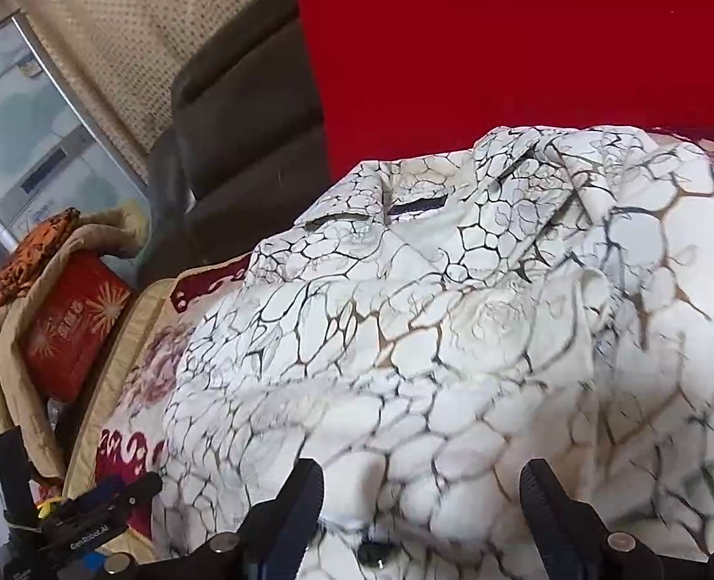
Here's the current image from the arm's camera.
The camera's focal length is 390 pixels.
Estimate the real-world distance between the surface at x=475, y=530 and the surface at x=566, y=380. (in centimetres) I'd say 7.8 cm.
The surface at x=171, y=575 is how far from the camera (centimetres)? About 6.1 cm from the camera.
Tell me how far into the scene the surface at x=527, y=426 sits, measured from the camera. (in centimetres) I'd say 15.0 cm.
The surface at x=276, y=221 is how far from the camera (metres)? It's roughly 0.611 m from the lens.
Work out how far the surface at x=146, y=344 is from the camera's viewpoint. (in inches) It's 26.0 in away.
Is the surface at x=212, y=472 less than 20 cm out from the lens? No
